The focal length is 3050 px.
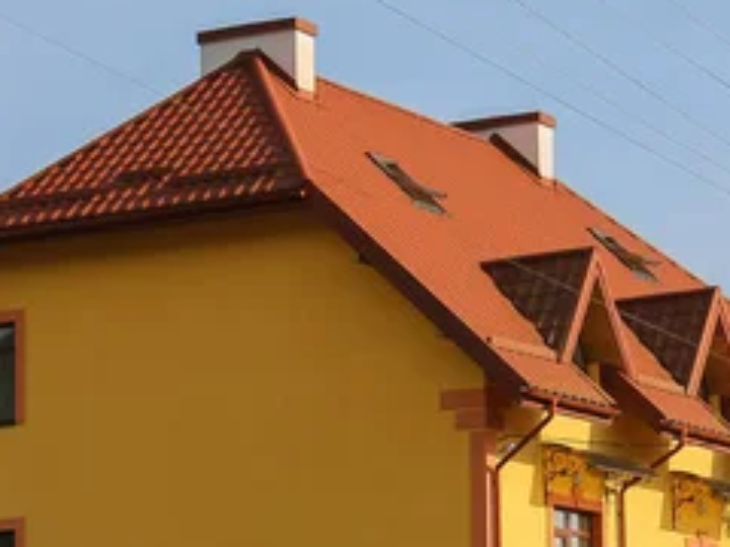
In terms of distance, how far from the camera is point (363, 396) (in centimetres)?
3503

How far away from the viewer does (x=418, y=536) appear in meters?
34.4

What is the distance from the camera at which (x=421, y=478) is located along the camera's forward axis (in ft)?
113

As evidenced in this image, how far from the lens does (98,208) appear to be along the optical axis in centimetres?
3689

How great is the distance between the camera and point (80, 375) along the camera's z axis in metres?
37.2

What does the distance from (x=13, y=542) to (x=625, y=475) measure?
7508 mm

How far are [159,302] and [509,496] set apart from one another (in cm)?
514

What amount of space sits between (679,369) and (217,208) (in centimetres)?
641

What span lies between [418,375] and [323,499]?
1.85m

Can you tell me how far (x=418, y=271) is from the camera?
1353 inches

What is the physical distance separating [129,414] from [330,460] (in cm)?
291

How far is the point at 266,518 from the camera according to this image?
1393 inches

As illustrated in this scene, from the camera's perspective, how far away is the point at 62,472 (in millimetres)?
37034

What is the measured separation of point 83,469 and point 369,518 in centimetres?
406

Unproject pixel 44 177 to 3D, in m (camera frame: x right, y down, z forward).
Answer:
(-3.99, -1.19, 38.18)

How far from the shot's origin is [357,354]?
115 feet

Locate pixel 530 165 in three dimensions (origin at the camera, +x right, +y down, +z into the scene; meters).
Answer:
(2.44, -1.59, 44.83)

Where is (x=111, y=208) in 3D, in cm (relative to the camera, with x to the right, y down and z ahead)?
(-304, -78, 3669)
